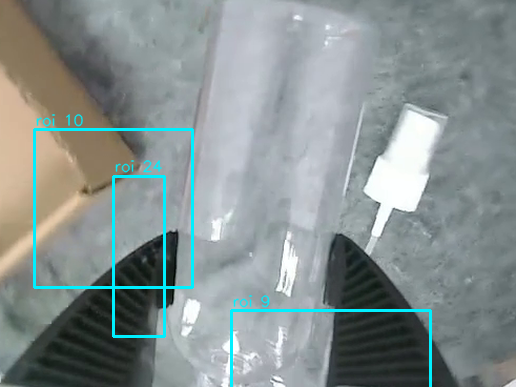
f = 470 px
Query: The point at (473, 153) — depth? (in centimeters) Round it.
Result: 21
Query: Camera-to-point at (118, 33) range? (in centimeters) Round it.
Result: 23
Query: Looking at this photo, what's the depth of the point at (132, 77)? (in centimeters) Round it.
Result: 23
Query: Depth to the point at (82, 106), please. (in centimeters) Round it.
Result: 23
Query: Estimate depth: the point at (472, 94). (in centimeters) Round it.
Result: 20
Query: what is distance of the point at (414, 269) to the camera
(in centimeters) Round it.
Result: 23
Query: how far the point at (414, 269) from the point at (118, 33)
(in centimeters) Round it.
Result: 18
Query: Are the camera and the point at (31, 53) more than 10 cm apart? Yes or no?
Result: Yes.
